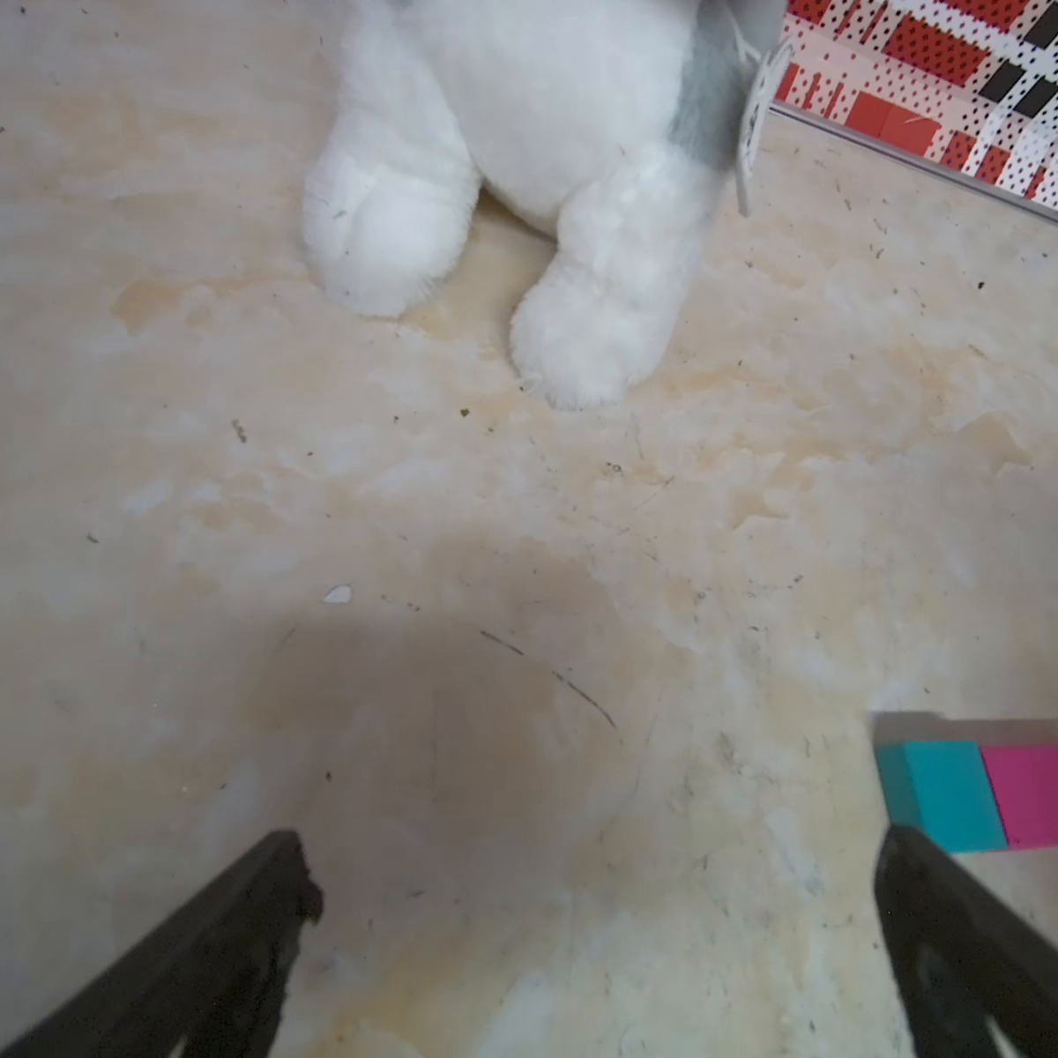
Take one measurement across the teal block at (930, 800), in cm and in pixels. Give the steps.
Actual size ~ 3.3 cm
Edges: (888, 810), (990, 787)
Size in the image = sqrt((990 - 888)**2 + (810 - 787)**2) = 105 px
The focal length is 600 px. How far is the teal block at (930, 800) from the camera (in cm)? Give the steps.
Depth = focal length * actual size / size in the image = 600 * 3.3 / 105 = 18.9 cm
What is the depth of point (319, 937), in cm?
13.7
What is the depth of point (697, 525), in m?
0.215
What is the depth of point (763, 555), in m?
0.217
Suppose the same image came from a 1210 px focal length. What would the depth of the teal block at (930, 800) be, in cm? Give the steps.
Depth = focal length * actual size / size in the image = 1210 * 3.3 / 105 = 38.0 cm
